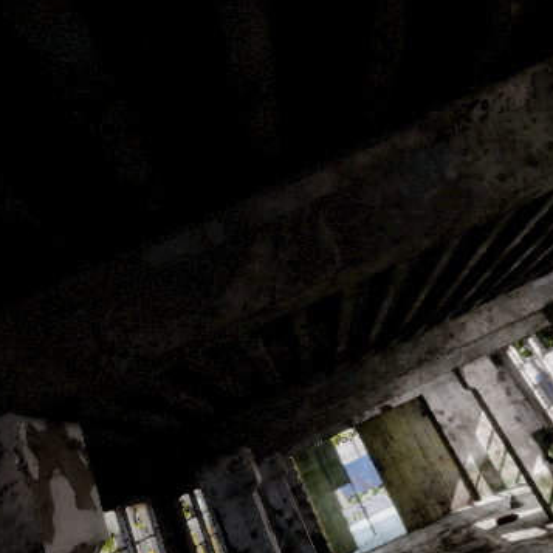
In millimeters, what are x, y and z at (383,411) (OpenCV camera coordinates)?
(3944, 5032, 19233)

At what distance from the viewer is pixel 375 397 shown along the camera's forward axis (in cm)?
1345

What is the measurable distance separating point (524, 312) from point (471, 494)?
13.0 meters

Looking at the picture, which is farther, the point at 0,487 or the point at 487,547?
the point at 487,547

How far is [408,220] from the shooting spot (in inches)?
82.9

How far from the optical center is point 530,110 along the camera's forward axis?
7.03ft

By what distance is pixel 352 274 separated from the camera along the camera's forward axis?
7.23 ft

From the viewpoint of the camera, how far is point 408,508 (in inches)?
723

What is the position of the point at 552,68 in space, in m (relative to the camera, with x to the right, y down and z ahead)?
(1.13, -0.86, 2.11)

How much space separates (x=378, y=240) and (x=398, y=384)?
1210 cm

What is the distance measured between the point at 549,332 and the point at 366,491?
26036 mm

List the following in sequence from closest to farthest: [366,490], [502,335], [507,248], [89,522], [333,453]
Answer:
[89,522]
[507,248]
[502,335]
[333,453]
[366,490]

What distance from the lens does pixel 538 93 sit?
2.14 meters

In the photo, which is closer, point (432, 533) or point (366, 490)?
point (432, 533)

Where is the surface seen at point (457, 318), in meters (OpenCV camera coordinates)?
(2.73, 0.62, 7.82)

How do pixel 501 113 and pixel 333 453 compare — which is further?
pixel 333 453

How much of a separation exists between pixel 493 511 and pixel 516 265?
38.3 ft

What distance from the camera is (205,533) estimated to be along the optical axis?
52.8ft

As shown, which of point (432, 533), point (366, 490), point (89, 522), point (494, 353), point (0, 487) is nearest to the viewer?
point (0, 487)

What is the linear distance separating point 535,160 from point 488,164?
0.64 feet

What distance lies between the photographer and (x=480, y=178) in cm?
213

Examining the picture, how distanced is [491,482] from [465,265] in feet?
50.4

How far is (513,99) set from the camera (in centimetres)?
212
